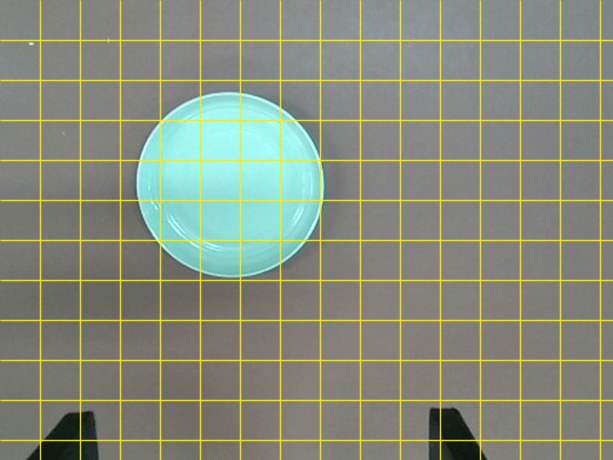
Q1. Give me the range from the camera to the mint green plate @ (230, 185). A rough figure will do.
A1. 616mm

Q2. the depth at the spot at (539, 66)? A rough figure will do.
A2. 595mm

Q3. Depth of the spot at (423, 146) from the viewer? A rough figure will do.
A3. 612mm

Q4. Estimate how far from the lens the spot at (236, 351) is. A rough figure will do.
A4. 660mm

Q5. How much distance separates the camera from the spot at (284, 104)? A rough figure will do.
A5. 600mm

